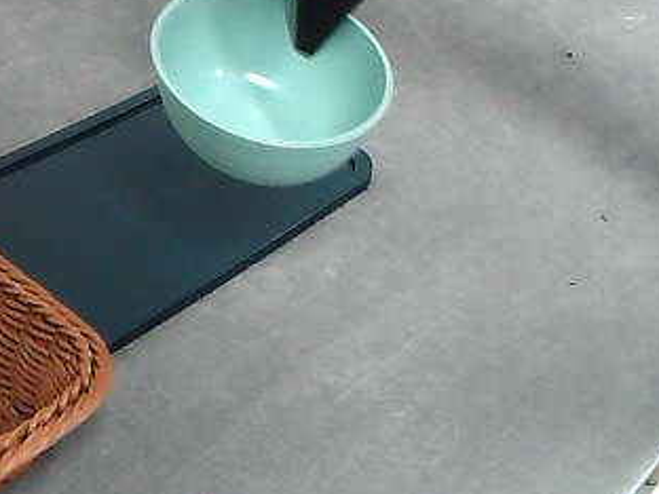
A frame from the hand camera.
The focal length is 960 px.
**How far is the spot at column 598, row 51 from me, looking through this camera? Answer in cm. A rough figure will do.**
81

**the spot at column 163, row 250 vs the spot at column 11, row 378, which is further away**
spot at column 163, row 250

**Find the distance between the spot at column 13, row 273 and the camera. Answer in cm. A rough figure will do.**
47

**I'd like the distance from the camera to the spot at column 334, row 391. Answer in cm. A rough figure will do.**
52

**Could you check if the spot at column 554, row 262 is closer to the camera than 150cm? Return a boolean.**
true

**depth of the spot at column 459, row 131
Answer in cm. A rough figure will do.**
70

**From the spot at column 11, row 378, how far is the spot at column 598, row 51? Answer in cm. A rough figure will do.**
55

